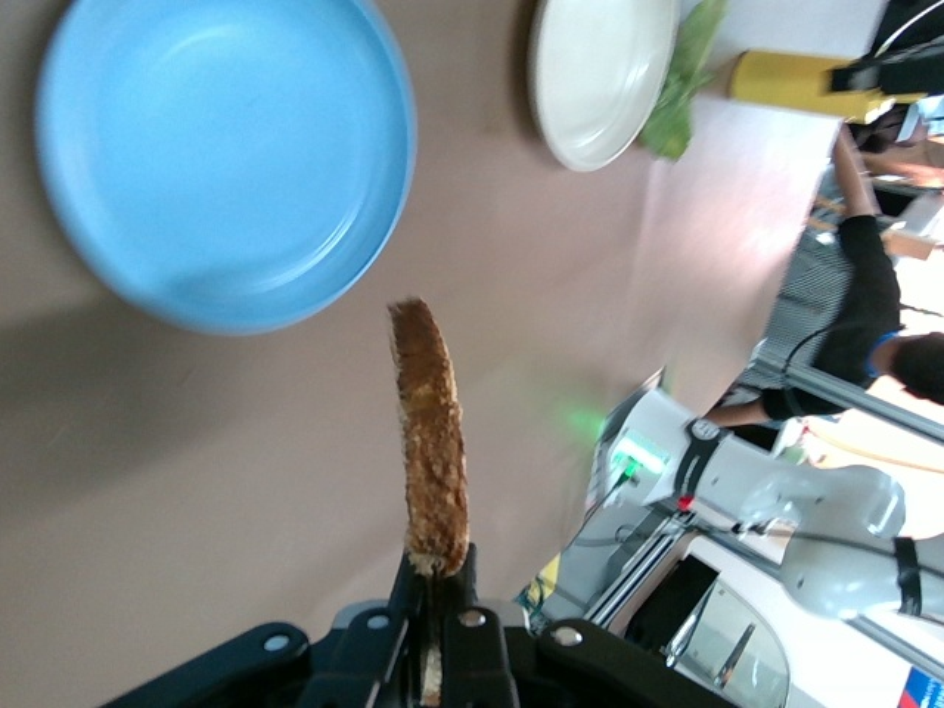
Please, the length of the slice @ (429, 438), in inches? Just the number. -> 2.9
Judging by the image, how wide do you think the slice @ (429, 438) is, in inches? Just the number. -> 0.6
Say which is more distant from the camera: the slice @ (429, 438) or the blue plate @ (224, 158). -> blue plate
